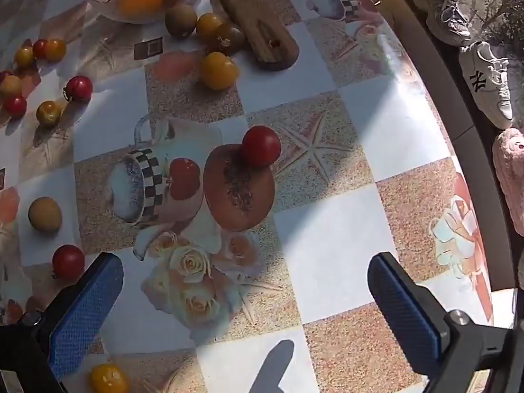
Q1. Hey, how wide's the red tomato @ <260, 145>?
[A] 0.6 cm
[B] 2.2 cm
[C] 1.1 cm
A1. [B]

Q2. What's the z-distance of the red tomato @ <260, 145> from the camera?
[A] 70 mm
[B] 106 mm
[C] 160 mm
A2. [C]

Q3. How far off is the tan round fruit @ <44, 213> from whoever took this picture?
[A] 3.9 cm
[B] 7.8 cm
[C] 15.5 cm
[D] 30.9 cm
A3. [C]

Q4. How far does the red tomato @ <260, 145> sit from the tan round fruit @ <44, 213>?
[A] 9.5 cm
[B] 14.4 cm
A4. [B]

